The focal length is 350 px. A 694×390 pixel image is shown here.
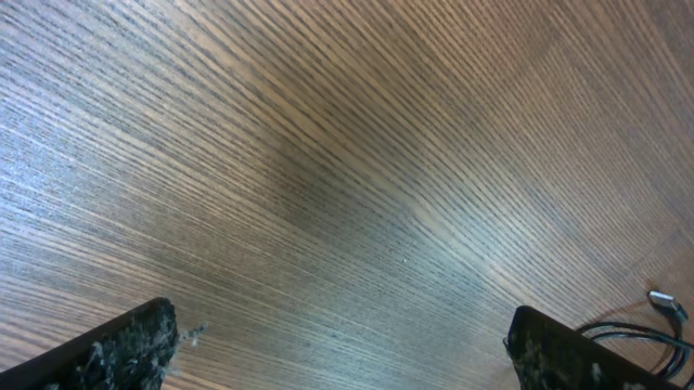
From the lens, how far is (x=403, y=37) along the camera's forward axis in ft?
0.417

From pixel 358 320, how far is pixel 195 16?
0.484 feet

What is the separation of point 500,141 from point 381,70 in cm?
6.5

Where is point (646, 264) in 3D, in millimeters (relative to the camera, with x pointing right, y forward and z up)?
(191, 222, -44)

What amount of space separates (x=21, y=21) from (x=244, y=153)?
0.233ft

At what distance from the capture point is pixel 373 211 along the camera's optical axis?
0.154 meters

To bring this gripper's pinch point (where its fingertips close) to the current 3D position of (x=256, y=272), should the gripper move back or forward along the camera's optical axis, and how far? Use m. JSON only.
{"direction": "forward", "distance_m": 0.057}

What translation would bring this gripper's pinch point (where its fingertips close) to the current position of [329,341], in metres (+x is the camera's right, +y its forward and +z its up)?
(-0.009, 0.084, -0.041)

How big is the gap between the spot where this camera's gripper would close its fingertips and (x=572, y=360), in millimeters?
53

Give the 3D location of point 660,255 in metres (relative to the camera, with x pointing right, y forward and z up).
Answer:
(0.199, 0.221, -0.038)

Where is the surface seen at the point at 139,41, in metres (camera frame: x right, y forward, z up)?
(-0.064, 0.108, 0.048)

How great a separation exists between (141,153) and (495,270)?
0.570ft

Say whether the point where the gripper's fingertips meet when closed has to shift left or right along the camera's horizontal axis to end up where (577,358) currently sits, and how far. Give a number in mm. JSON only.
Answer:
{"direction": "right", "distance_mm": 47}

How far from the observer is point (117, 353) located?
7.2 cm

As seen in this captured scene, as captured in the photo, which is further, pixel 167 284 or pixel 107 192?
pixel 167 284

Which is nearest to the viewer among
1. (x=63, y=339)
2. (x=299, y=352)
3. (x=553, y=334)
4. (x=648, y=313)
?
(x=553, y=334)

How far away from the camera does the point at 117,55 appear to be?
4.24 inches

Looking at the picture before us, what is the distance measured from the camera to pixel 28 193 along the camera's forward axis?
0.384 feet

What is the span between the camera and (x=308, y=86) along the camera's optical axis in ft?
0.413

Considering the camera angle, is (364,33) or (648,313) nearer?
(364,33)

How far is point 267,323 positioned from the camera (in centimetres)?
16.5

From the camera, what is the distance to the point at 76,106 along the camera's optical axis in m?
0.110

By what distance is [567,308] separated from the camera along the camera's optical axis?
220 mm

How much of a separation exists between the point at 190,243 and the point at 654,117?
0.225 m

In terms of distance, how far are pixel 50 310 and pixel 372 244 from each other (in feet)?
0.432

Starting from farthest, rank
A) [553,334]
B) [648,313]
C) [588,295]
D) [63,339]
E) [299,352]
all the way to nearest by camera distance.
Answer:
1. [648,313]
2. [588,295]
3. [299,352]
4. [63,339]
5. [553,334]

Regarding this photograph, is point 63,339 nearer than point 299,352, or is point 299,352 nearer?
point 63,339
